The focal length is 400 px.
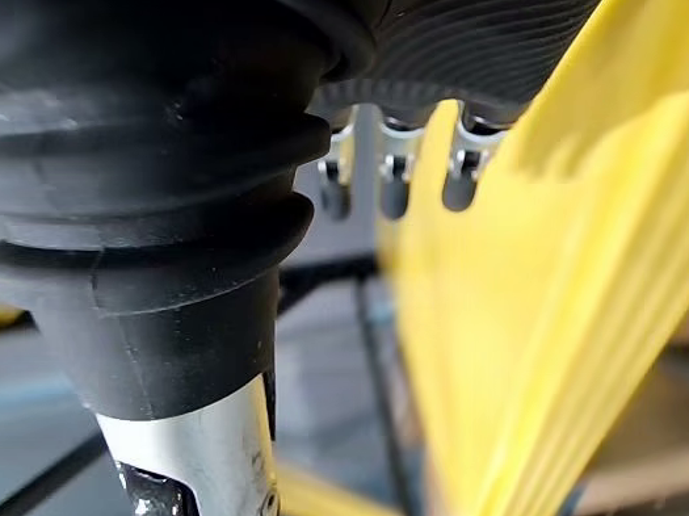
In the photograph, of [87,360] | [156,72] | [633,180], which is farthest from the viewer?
[633,180]

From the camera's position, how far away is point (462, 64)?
0.290ft

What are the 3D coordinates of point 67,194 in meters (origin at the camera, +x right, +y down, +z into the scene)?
(-0.035, -0.008, 0.049)

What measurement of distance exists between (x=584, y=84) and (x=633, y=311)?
4.43 inches

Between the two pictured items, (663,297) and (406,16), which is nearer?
(406,16)

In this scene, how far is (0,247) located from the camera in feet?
0.20

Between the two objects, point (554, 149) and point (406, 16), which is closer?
point (406, 16)

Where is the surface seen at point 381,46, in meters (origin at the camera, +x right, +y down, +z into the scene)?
(0.007, -0.041, 0.078)

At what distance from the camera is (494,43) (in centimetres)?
8.2

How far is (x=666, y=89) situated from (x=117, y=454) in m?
0.20

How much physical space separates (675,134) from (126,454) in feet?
0.65

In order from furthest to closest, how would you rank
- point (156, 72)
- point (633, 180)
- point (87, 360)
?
point (633, 180)
point (87, 360)
point (156, 72)

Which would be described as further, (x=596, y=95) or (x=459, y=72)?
(x=596, y=95)

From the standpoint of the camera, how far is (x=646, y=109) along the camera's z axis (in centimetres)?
15.3

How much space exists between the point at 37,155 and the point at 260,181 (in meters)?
0.03

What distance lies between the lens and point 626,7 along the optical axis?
14.8 centimetres

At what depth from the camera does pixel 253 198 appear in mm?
65

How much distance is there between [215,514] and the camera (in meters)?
0.09

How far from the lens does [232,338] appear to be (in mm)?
76

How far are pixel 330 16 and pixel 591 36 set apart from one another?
0.16m

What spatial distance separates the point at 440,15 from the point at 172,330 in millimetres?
74

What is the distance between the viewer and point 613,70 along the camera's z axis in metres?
0.16

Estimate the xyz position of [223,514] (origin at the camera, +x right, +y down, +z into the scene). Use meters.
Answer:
(-0.028, 0.059, 0.091)
